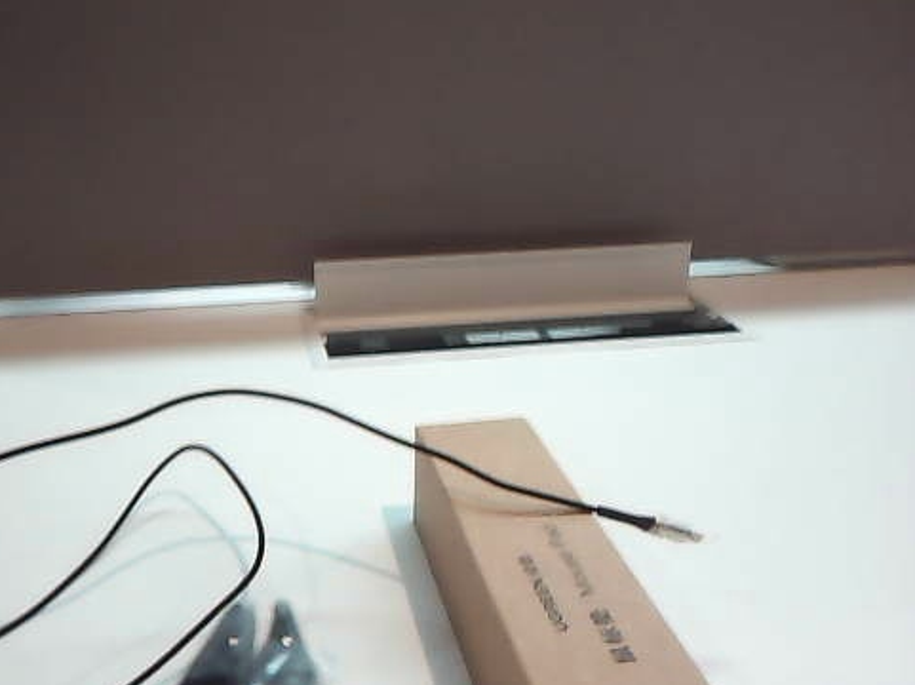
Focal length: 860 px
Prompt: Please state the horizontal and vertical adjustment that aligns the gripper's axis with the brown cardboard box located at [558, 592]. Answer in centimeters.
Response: right 9.6 cm, then down 20.8 cm

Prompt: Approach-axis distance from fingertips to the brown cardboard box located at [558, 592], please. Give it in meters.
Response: 0.192 m

